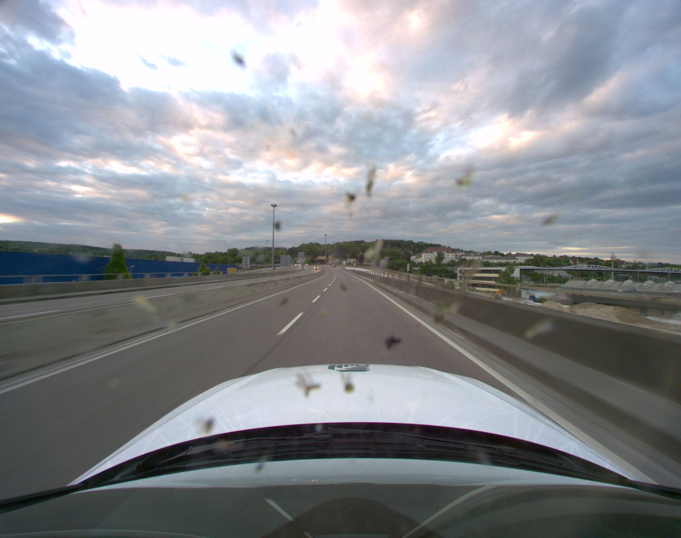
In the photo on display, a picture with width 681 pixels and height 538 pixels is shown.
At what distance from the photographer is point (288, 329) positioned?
21.2 feet

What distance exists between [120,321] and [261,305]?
5.11 metres

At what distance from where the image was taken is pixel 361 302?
1147 cm

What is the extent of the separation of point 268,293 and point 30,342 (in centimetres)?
1128

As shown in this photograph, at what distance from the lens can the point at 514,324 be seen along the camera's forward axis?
5056 millimetres

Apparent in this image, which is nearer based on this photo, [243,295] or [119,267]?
[243,295]

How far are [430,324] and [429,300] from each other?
333 centimetres

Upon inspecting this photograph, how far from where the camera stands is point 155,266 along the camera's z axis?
75.9 metres

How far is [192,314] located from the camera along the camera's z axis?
27.7ft

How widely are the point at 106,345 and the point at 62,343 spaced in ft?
2.13

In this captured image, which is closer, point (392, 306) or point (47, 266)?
point (392, 306)

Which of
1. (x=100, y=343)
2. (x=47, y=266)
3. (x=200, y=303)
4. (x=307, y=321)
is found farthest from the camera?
(x=47, y=266)

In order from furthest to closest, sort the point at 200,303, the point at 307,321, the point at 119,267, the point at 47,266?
the point at 119,267 > the point at 47,266 > the point at 200,303 > the point at 307,321

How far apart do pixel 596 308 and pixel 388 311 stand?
73513mm

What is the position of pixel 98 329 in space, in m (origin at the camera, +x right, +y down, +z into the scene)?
(-5.60, 1.39, 5.77)

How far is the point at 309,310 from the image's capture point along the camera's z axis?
9.53m

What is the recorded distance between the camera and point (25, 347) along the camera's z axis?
4484 millimetres

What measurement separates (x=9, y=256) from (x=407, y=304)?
61.2 metres

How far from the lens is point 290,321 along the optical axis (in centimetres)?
763

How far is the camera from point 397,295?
13.4 m

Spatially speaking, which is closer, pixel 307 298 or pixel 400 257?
pixel 307 298

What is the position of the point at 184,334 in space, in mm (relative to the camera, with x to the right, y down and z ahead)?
(-3908, 1593, 6189)

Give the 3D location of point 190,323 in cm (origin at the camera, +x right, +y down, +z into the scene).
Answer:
(-455, 162, 748)
